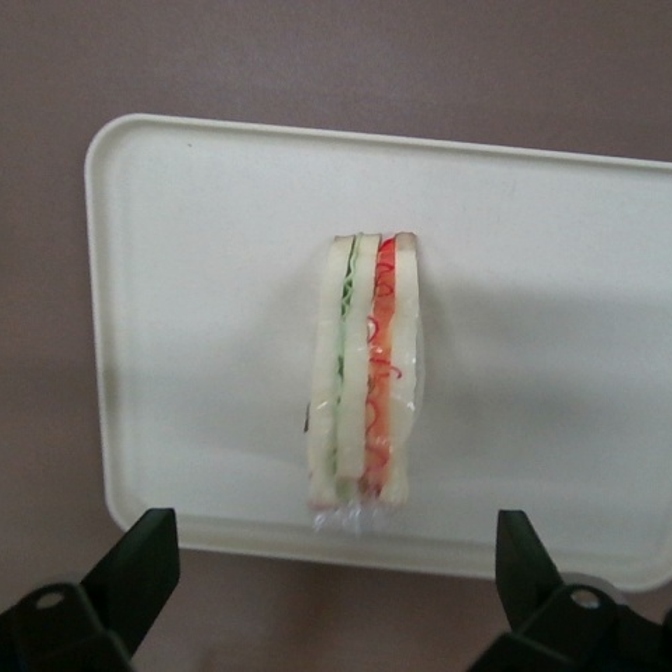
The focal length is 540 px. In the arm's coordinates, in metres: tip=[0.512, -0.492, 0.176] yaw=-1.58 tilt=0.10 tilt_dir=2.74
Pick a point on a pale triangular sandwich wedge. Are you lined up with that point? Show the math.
Pale triangular sandwich wedge: pixel (361, 373)
Going straight down, the gripper lands at: (361, 408)
Offset right in the image ~ 0.000 m
Offset up in the image ~ 0.013 m
Image right, in the arm's axes = (cos(yaw), sin(yaw)) = (cos(-1.58), sin(-1.58)) = (-0.009, -1.000)
Image up, in the arm's axes = (-sin(yaw), cos(yaw)) = (1.000, -0.009)
Move = offset right * image right + offset up * image up = 0.000 * (-0.009, -1.000) + 0.013 * (1.000, -0.009) = (0.013, 0.000) m
New position = tip + move = (0.512, -0.492) + (0.013, 0.000) = (0.525, -0.492) m
Distance to move = sqrt(0.013**2 + 0.000**2) = 0.013 m
Lined up (within 0.02 m)? 0.013 < 0.02, so yes
